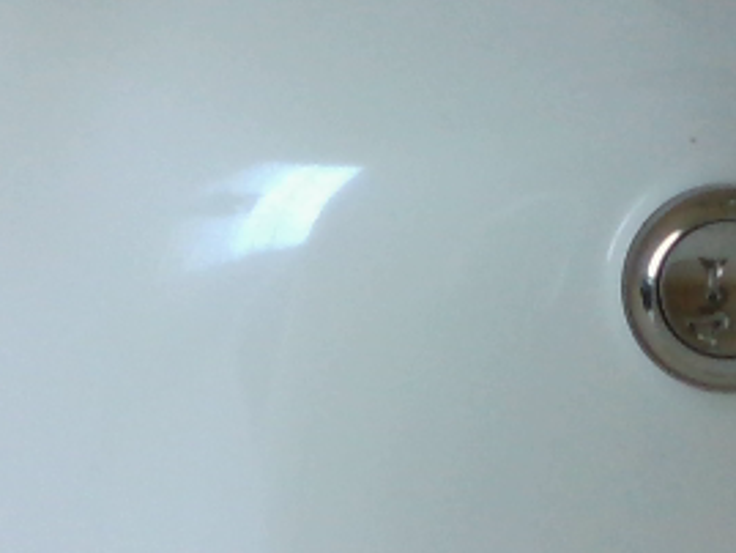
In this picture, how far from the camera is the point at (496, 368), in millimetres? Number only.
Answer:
385
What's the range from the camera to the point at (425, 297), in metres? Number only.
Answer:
0.38
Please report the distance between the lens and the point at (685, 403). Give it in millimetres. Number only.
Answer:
381
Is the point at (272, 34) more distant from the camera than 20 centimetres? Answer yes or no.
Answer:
yes
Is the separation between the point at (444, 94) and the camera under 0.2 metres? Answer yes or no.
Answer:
no
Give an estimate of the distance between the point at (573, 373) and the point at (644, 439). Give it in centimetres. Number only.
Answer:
2
